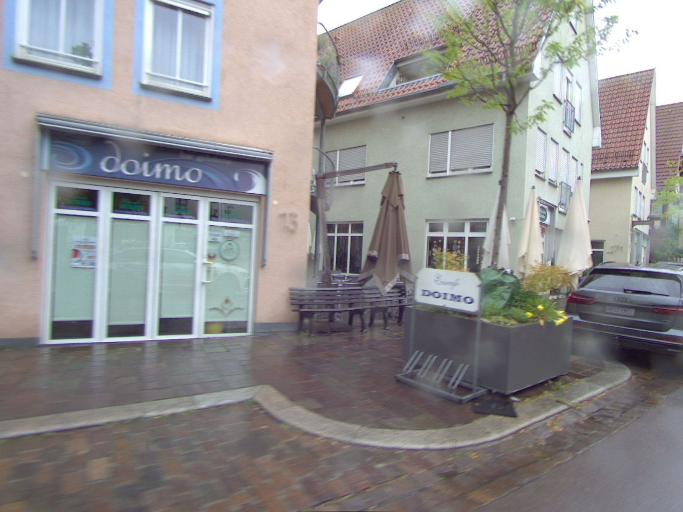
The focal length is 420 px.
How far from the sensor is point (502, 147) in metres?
5.26

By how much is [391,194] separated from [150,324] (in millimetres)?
4974

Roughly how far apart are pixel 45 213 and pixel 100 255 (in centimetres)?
86

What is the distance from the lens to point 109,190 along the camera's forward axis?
20.6 ft

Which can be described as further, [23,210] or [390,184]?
[390,184]

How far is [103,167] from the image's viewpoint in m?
6.05

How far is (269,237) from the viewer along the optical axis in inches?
283

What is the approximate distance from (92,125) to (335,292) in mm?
4484

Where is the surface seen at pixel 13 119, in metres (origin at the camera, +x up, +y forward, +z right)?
(1.73, 5.62, -4.32)

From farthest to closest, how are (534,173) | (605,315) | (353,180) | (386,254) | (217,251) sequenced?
(353,180)
(534,173)
(386,254)
(217,251)
(605,315)

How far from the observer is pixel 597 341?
6091mm

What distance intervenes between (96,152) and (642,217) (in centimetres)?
2917

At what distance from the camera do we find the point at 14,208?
5.65 metres

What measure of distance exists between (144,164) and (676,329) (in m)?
7.83

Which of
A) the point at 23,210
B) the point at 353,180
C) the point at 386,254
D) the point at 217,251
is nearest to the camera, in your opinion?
the point at 23,210

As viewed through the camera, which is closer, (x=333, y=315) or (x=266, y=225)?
(x=266, y=225)

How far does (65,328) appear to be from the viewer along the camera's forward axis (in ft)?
20.3

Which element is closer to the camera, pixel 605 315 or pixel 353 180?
pixel 605 315

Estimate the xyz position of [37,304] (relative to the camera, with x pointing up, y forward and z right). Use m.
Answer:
(-0.64, 5.83, -4.18)

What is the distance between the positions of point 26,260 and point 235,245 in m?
2.83

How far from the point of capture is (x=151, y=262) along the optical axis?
256 inches

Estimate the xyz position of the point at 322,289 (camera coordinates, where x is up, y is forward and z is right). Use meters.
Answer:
(-0.58, 7.58, -0.35)

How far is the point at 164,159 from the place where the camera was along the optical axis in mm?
6452
